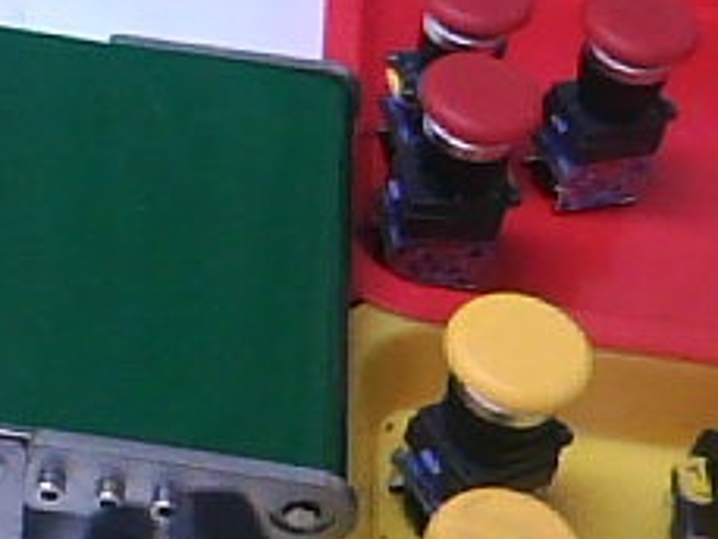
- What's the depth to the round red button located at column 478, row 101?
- 46.0 centimetres
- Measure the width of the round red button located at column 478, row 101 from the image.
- 3.5 centimetres
